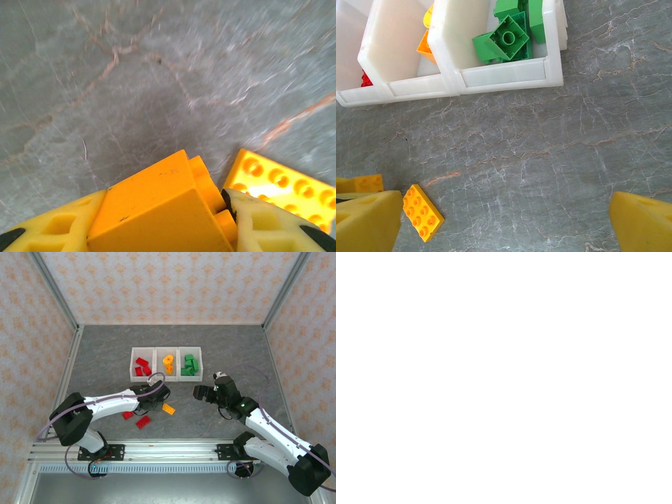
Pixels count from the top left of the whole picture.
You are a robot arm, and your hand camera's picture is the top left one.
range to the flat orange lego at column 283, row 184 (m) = 0.116
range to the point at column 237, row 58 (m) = 0.121
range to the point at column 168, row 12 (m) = 0.119
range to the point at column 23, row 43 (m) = 0.119
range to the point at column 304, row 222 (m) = 0.063
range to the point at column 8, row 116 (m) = 0.122
